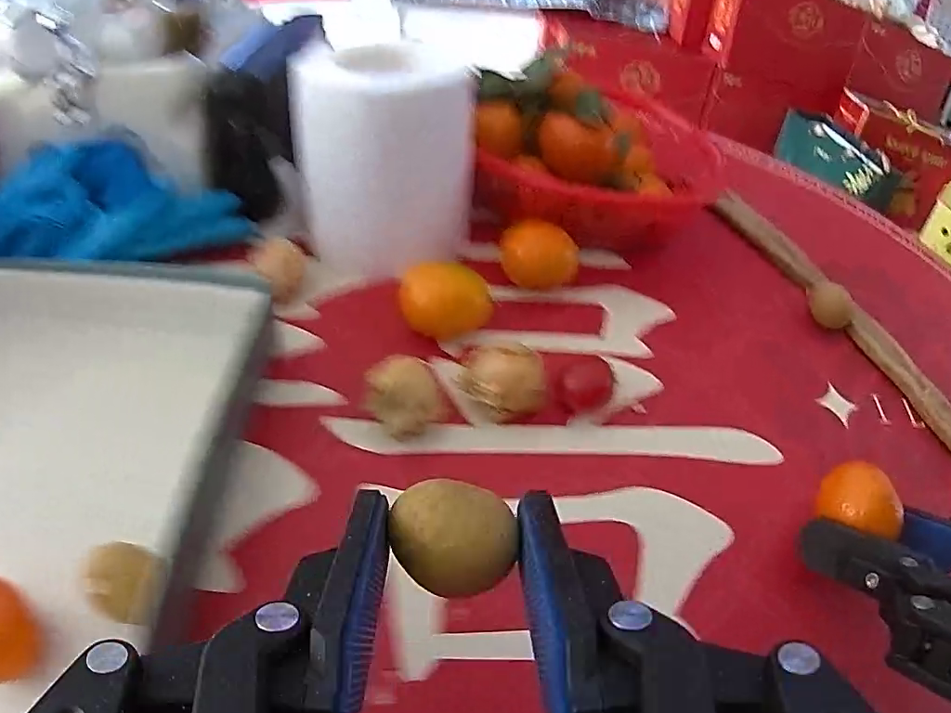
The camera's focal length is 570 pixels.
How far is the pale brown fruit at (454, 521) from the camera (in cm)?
11.1
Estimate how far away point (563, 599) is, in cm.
8.1
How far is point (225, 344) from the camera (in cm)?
23.0
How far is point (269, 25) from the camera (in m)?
0.30
